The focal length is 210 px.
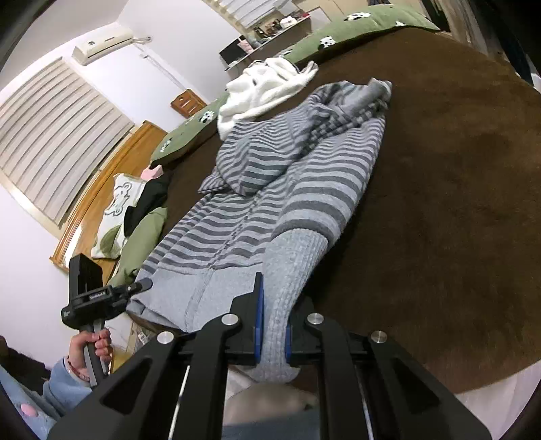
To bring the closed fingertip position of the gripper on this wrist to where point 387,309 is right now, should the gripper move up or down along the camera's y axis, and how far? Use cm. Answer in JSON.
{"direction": "down", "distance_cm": 3.1}

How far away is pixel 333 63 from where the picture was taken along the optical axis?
1.960 feet

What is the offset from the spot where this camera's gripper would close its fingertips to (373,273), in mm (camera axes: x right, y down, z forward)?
(92, 6, 35)

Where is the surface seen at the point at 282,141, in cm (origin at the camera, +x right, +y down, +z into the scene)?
(2.6, -15.9, 37.0)

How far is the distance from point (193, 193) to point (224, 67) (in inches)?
85.18

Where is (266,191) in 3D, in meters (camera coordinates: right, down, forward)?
(-0.004, -0.059, 0.348)

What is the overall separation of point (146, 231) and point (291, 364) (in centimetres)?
71.4

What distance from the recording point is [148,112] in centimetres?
165.2

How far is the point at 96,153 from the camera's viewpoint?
46.81 inches

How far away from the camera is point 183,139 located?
1142 millimetres

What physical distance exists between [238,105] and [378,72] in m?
0.532

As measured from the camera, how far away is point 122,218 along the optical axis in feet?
3.715

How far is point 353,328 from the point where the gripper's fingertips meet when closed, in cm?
8.7

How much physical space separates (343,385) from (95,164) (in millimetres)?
1887

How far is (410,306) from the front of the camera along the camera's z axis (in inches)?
4.99

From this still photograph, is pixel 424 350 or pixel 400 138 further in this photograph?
pixel 400 138

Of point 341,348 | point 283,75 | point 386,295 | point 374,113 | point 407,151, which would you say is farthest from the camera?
point 283,75

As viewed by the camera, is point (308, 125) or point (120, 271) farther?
point (120, 271)

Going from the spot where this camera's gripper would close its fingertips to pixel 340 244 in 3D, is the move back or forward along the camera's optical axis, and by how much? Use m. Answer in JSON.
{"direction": "forward", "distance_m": 0.075}

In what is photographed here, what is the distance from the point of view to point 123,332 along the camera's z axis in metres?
1.123

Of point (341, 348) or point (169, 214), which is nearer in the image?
point (341, 348)

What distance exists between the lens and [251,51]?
4.752ft

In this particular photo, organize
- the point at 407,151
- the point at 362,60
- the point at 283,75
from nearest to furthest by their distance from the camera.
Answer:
the point at 407,151 → the point at 362,60 → the point at 283,75

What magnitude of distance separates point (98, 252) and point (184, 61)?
2.347 m

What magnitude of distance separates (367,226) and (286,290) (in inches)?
5.26

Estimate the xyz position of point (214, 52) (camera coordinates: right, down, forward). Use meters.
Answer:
(-0.625, -2.018, 1.743)

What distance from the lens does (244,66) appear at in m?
1.780
